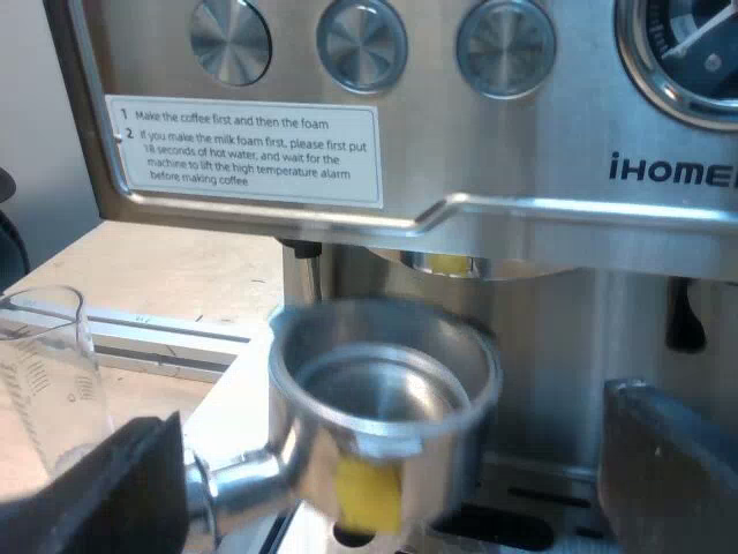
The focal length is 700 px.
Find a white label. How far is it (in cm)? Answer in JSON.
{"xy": [260, 150], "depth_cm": 17.0}
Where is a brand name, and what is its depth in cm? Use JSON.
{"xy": [624, 167], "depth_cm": 14.9}
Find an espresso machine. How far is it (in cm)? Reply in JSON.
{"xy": [516, 166], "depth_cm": 15.5}
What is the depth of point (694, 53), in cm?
13.9
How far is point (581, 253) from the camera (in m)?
0.161
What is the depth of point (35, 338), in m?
0.358
